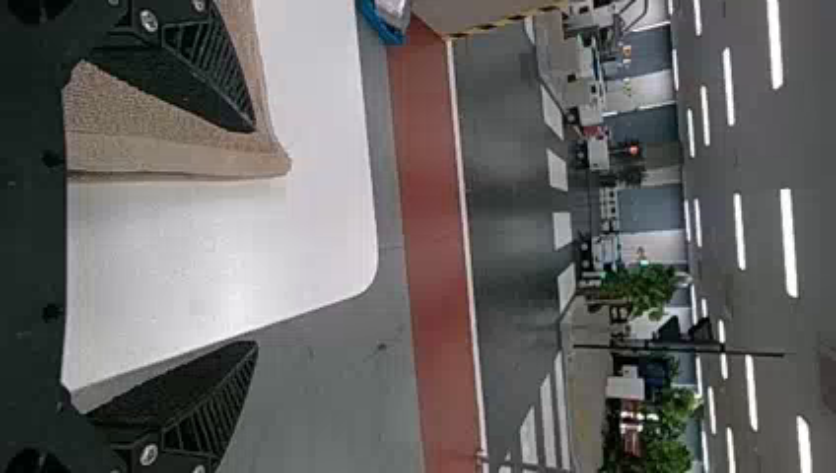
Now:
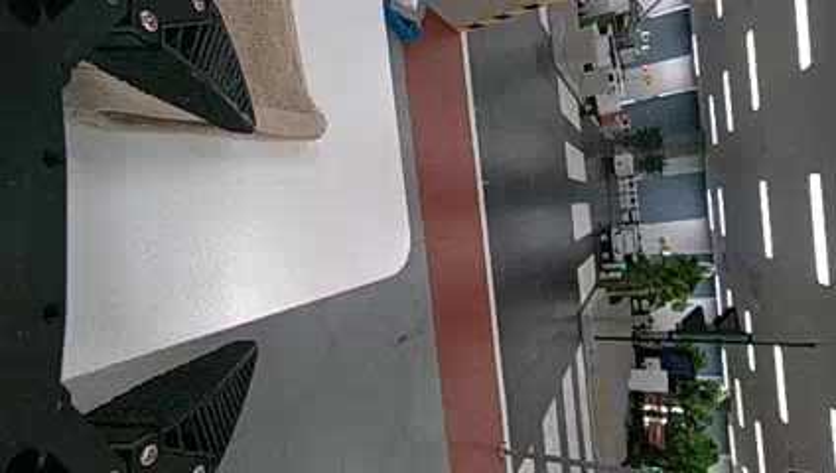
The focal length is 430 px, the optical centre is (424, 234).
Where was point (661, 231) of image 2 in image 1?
[639, 241]
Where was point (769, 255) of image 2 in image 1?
[742, 266]
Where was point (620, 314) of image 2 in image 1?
[598, 322]
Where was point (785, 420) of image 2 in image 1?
[755, 428]
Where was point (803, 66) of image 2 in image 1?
[775, 83]
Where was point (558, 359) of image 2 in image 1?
[537, 367]
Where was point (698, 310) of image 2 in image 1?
[674, 319]
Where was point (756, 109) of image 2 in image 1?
[731, 124]
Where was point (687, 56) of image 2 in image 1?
[667, 70]
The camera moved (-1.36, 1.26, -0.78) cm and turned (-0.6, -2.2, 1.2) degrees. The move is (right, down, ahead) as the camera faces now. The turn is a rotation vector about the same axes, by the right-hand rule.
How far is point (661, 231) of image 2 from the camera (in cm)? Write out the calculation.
In image 1: (639, 241)
Lens distortion: small
With the camera's turn undone = (639, 241) rotated by (0.6, 2.2, -1.2) degrees = (660, 232)
Parallax in x = 660 − 661 = -1 px, too small to triangulate
Depth by eye ≈ 1358.1 cm
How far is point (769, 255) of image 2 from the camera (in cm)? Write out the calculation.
In image 1: (742, 266)
Lens distortion: small
With the camera's turn undone = (742, 266) rotated by (0.6, 2.2, -1.2) degrees = (769, 255)
Parallax in x = 769 − 769 = 0 px, too small to triangulate
Depth by eye ≈ 688.2 cm
